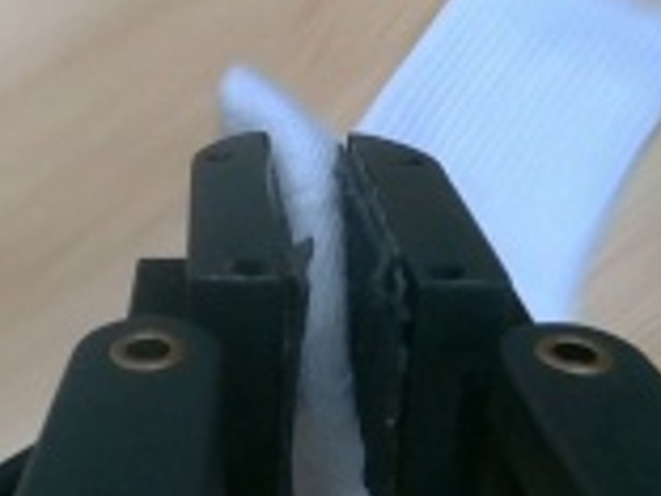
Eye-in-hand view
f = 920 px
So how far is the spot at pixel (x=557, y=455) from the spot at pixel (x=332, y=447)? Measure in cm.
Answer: Around 4.3 centimeters, point to point.
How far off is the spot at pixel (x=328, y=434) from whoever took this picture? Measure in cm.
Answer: Around 10.6 centimeters.
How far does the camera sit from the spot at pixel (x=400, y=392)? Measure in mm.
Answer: 88 millimeters, roughly.
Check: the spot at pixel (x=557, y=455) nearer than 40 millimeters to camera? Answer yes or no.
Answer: No
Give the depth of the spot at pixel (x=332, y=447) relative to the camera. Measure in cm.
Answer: It's 10.7 centimeters away.
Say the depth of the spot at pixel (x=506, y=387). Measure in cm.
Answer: Approximately 7.7 centimeters.
